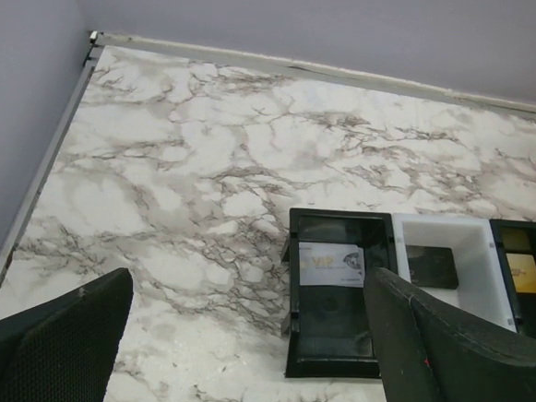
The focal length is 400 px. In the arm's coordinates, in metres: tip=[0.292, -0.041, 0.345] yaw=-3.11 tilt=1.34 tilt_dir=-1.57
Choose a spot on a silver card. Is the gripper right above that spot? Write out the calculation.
Silver card: at (328, 266)
Going straight down, the gripper lands at: (227, 374)
Gap right in the picture ≈ 0.124 m
Gap up in the picture ≈ 0.130 m
Picture right, in the arm's axes = (cos(yaw), sin(yaw)) = (cos(-3.11), sin(-3.11)) = (-1.000, -0.032)
Picture up, in the arm's axes = (-sin(yaw), cos(yaw)) = (0.032, -1.000)
Move = gap right × picture right + gap up × picture up = 0.124 × (-1.000, -0.032) + 0.130 × (0.032, -1.000) = (-0.120, -0.134) m
Goal = tip + move = (0.292, -0.041) + (-0.120, -0.134) = (0.172, -0.175) m
Distance to move = √((-0.120)² + (-0.134)²) = 0.180 m
Lined up (within 0.02 m)? 0.180 ≥ 0.02, so no
